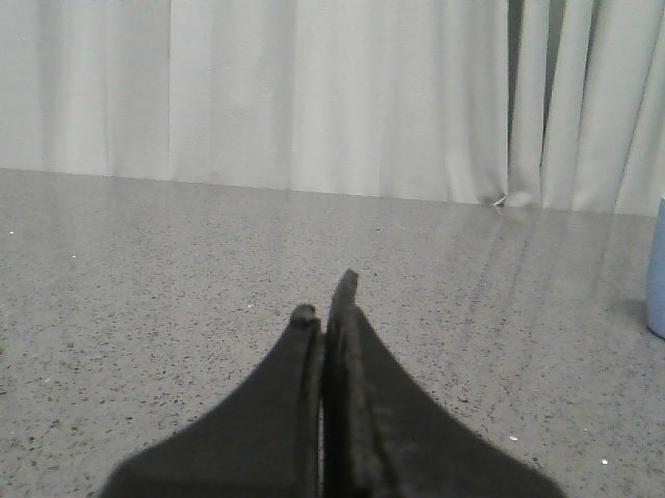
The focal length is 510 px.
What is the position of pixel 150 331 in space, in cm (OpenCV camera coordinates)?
(-12.3, 7.1, 34.5)

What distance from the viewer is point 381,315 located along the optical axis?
15.56 inches

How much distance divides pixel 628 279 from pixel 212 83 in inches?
23.07

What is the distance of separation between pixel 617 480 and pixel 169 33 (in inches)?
28.27

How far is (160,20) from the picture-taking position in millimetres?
716

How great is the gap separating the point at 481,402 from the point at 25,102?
75.6 centimetres

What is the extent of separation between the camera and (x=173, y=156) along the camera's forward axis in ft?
2.541

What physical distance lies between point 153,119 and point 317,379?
2.412 feet

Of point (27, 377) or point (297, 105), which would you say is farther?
point (297, 105)

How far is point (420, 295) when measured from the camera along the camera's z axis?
0.441m

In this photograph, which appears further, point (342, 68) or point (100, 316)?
point (342, 68)

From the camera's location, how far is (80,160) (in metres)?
0.775

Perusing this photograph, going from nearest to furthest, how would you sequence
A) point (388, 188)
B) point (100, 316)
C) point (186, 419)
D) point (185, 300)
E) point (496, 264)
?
point (186, 419) < point (100, 316) < point (185, 300) < point (496, 264) < point (388, 188)

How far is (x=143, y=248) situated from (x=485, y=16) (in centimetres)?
55.5

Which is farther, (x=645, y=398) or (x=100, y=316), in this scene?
(x=100, y=316)

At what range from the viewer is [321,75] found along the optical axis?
2.460 feet

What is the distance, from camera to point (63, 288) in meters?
0.398

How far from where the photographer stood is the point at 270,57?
2.425 ft

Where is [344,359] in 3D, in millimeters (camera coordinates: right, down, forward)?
(2, 25, 94)

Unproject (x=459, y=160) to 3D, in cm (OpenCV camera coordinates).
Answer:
(19.5, -10.2, 78.8)

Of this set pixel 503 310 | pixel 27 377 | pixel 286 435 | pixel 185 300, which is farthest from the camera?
pixel 503 310

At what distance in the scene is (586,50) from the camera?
757 mm

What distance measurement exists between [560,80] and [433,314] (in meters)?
0.526
